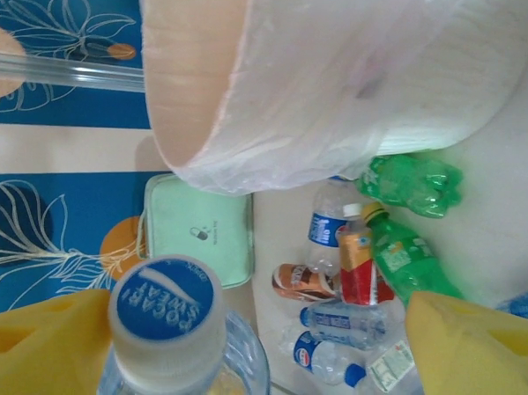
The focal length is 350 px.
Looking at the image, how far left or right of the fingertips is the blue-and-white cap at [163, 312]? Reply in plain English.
Maybe 0.023 m to the left.
